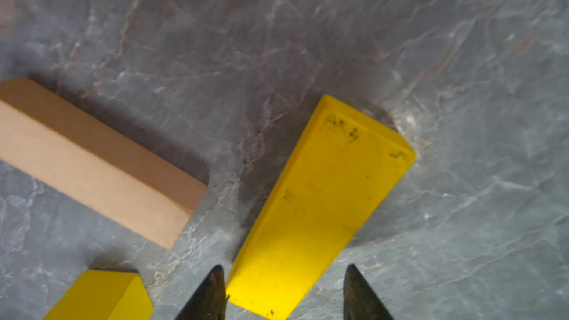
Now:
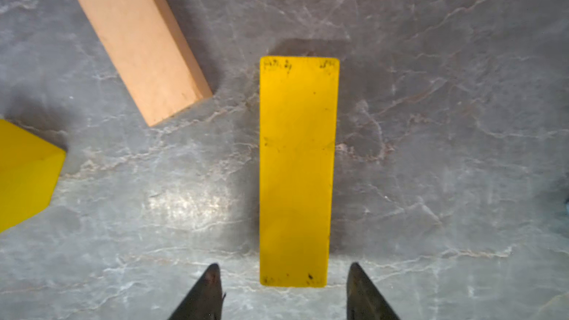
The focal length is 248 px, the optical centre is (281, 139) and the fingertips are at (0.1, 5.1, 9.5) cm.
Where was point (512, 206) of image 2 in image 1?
out of view
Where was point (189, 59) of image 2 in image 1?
[162, 181]
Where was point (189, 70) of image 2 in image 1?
[166, 196]
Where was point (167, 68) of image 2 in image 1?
[150, 203]
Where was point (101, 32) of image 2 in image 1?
[85, 202]
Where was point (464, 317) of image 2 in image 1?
out of view
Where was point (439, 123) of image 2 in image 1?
[487, 81]
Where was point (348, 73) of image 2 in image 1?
[328, 90]
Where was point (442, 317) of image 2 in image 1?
out of view
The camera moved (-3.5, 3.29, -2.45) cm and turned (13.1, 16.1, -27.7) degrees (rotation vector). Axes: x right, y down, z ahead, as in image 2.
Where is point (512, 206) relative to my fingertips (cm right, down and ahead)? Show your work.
In image 1: out of view, so can't triangulate
Depth by eye ≈ 11.7 cm
Right of the camera ≈ 10.9 cm
Down from the camera ≈ 3.0 cm
From the fingertips = (right, down, depth) − fingertips = (10.9, 3.0, 11.7) − (0.1, 5.1, 9.5) = (10.8, -2.1, 2.2) cm
Between the fingers? no
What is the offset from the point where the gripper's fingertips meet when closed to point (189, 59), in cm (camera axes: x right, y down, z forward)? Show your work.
In image 1: (162, 181)
Lens distortion: small
With the camera's turn undone = (162, 181) rotated by (-13.1, -16.1, 27.7) degrees = (30, 158)
Shift in x = 30 − 189 = -159 px
Pixels from centre = 30 − 281 = -251 px
Depth = (focal length × move right − pixels from centre × move ahead) / shift = (248 × (-3.5) − (-251) × (-2.45)) / (-159) = (-868 − 614.95) / (-159) = -1482.95 / (-159) = 9.3 cm
Right of the camera ≈ -3.5 cm
Down from the camera ≈ -2.8 cm
From the fingertips = (right, down, depth) − fingertips = (-3.5, -2.8, 9.3) − (0.1, 5.1, 9.5) = (-3.6, -7.9, -0.2) cm
Between the fingers? no
